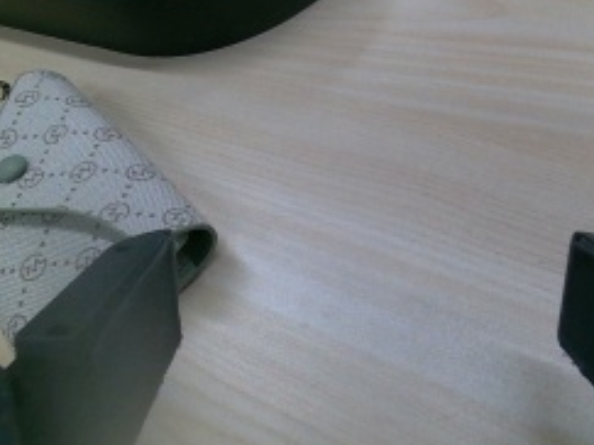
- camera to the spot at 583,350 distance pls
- 8.9cm
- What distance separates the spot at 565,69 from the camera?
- 16.5cm
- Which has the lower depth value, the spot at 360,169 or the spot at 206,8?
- the spot at 360,169
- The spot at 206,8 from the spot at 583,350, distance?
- 17.2cm
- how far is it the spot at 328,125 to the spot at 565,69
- 7.8cm
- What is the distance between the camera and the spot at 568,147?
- 15.2cm
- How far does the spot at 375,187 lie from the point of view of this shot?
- 16.4cm
